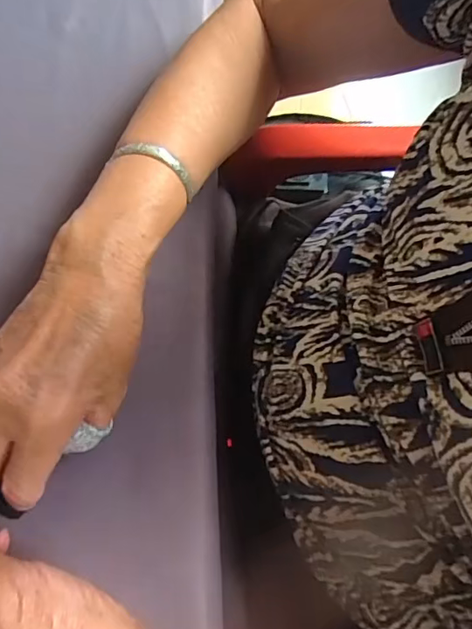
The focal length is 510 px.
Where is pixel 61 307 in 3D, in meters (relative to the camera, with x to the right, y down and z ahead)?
(-0.088, -0.005, 0.245)

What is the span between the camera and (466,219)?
24.2cm

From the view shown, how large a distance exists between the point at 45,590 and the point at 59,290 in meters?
0.14

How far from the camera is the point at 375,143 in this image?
1.342ft

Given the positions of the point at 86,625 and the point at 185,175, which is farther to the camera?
the point at 185,175

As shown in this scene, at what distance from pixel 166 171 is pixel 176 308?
0.349 ft

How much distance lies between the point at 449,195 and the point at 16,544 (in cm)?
28.9

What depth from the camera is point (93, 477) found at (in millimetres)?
300

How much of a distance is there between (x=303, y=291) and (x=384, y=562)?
160mm

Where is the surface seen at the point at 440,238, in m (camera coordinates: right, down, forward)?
(0.096, -0.039, 0.254)

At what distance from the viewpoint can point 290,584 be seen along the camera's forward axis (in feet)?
1.26

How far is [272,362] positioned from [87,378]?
0.13 m

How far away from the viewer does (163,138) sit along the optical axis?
28.2 cm

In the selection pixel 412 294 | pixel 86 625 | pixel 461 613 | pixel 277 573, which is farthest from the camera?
pixel 277 573

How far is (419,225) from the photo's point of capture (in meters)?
0.27

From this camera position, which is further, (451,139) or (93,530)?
(93,530)

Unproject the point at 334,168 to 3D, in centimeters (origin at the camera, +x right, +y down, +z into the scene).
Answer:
(7.9, -12.5, 42.4)

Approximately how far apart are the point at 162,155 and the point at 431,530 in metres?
0.25

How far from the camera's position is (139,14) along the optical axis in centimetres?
41.6

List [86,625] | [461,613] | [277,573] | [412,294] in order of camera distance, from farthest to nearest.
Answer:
1. [277,573]
2. [461,613]
3. [412,294]
4. [86,625]

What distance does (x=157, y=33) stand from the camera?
420 mm

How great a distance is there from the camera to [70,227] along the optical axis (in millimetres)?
260

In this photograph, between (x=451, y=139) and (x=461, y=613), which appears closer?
(x=451, y=139)
